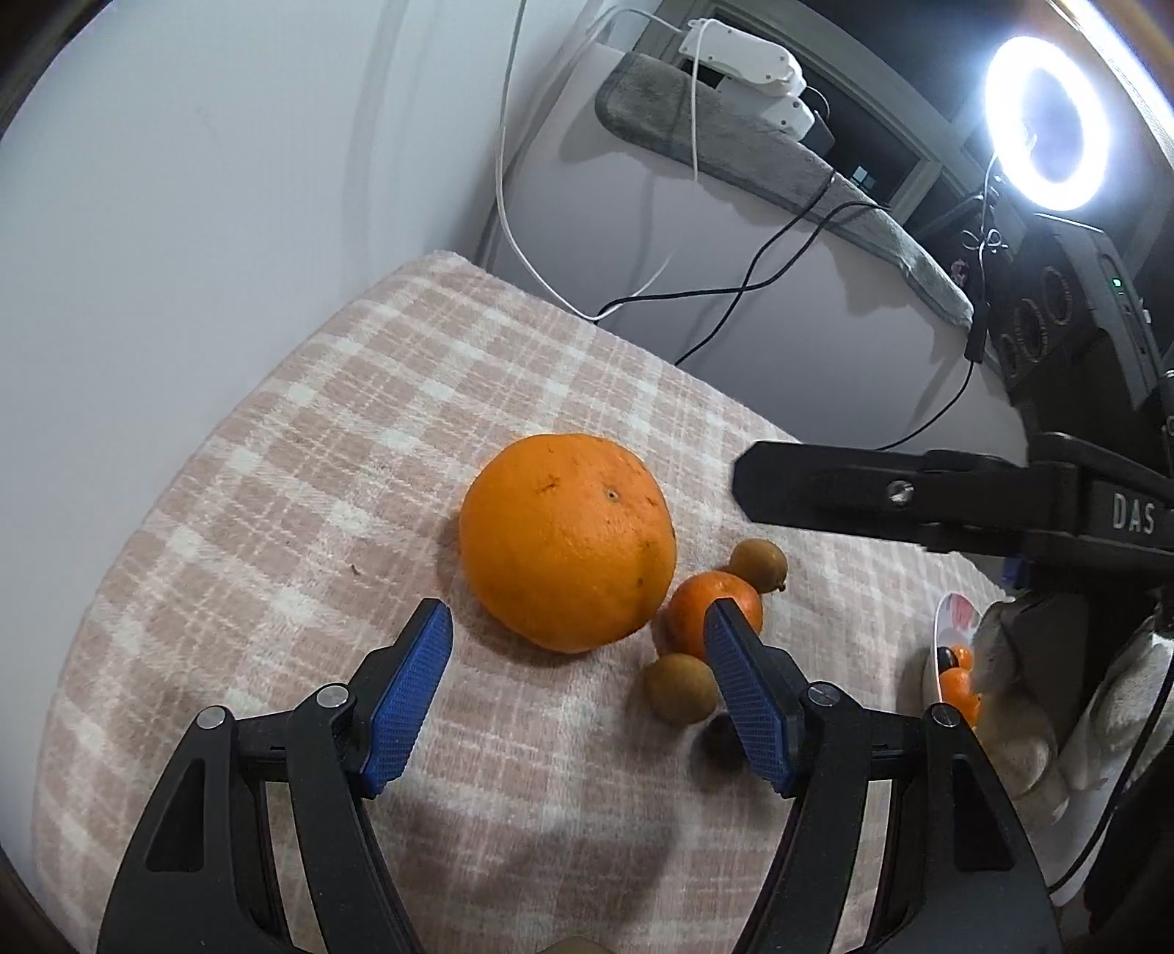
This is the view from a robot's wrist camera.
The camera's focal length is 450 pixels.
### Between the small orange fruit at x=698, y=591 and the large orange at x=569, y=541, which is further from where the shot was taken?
the small orange fruit

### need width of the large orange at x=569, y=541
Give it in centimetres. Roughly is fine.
6 cm

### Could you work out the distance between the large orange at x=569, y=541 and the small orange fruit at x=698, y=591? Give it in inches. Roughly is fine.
3 in

